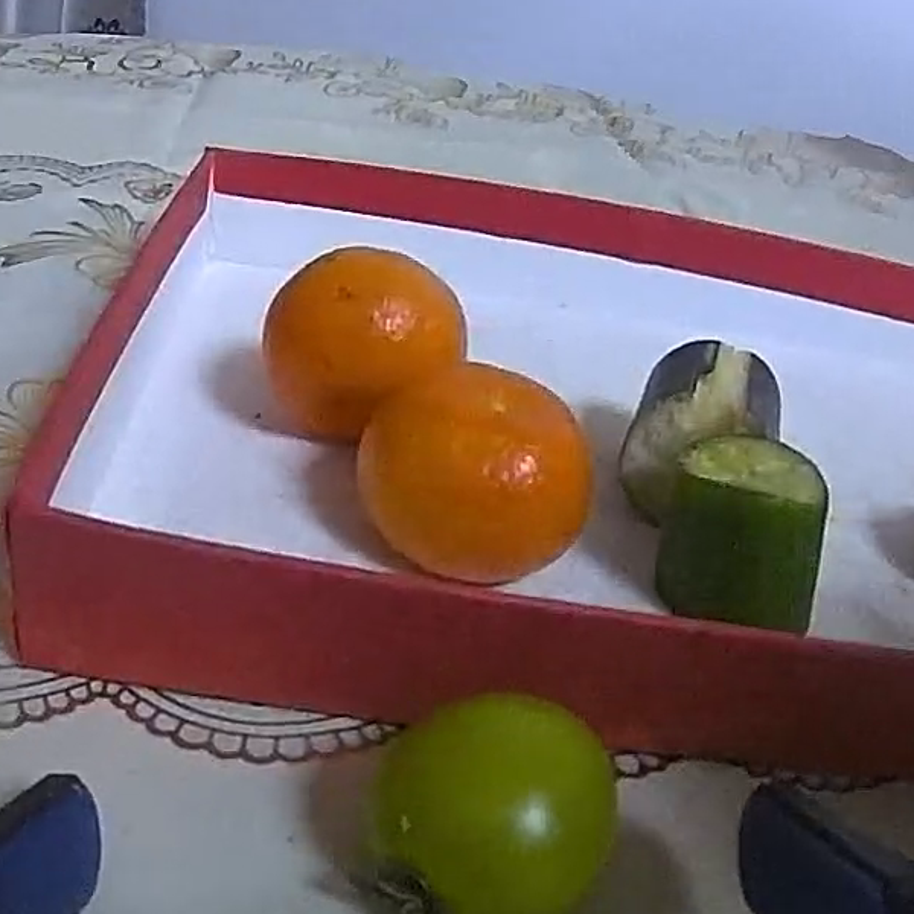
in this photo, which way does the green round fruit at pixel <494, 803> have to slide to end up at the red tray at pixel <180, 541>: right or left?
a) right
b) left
b
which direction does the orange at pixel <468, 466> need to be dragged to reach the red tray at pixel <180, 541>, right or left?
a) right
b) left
b
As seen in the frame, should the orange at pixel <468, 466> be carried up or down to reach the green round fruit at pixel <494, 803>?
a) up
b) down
b
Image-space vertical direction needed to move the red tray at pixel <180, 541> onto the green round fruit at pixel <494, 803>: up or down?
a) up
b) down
b
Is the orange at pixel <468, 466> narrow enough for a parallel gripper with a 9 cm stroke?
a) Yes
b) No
a
